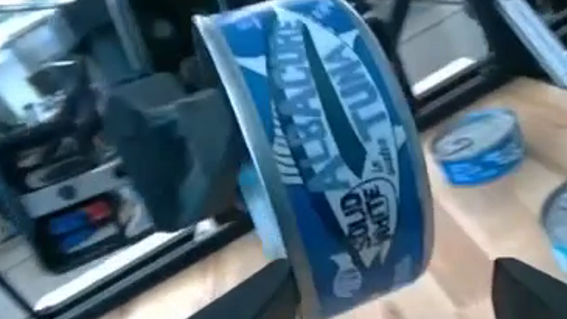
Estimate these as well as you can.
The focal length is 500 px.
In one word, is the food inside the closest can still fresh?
Unknown
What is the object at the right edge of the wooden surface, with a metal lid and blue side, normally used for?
It is a can, normally used to store and preserve food.
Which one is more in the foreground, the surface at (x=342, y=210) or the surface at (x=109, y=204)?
the surface at (x=342, y=210)
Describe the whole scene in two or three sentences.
A large blue can labelled as solid white albacore tuna is tilted in the foreground, with dark gripper fingers at the bottom edge of the view. Other blue cans sit on a light wooden surface to the right. Behind them are dark frame bars and a blurry, cluttered background on the left.
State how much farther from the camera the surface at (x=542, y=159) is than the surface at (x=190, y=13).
163 millimetres
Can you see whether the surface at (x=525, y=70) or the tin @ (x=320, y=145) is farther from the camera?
the surface at (x=525, y=70)
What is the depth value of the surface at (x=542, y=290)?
80 millimetres
